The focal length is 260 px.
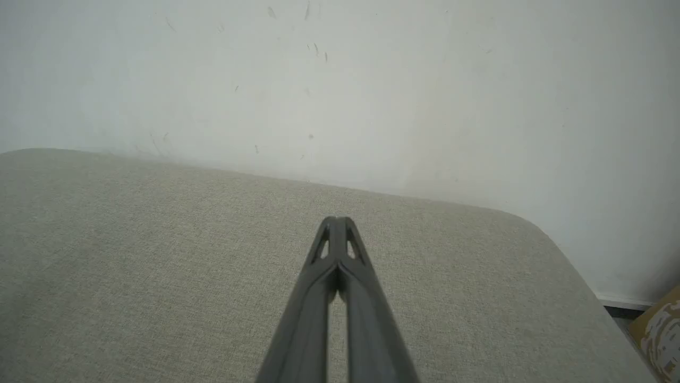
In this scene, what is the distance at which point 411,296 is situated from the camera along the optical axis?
0.893 feet

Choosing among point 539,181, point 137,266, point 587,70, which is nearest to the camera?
point 137,266

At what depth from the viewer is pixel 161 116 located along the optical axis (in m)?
0.574

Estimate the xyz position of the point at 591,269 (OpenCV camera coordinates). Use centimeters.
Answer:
(62.1, 19.4, 61.5)

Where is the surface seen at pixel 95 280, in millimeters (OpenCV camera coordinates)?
(-242, 89, 252)

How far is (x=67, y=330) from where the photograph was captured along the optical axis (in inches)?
8.31

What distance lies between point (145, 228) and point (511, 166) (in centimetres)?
62.6

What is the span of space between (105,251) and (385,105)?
0.465 m

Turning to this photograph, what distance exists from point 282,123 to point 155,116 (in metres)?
0.298

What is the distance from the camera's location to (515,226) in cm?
42.3

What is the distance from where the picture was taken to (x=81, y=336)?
20.9cm

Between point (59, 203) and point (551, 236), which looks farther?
point (551, 236)

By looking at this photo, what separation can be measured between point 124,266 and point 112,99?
49.5 centimetres

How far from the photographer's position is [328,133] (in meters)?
0.540

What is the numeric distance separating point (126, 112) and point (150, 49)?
175mm

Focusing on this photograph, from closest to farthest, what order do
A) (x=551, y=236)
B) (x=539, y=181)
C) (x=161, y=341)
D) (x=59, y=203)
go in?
1. (x=161, y=341)
2. (x=59, y=203)
3. (x=539, y=181)
4. (x=551, y=236)

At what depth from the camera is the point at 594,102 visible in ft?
1.424

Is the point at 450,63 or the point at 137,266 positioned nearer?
the point at 137,266

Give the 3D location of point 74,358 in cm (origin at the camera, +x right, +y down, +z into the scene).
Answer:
(-21.1, 13.4, 19.5)

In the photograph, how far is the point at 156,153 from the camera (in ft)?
2.090

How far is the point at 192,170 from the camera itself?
46.4 cm

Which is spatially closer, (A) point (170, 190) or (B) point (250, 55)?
(A) point (170, 190)

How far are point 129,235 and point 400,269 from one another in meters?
0.324
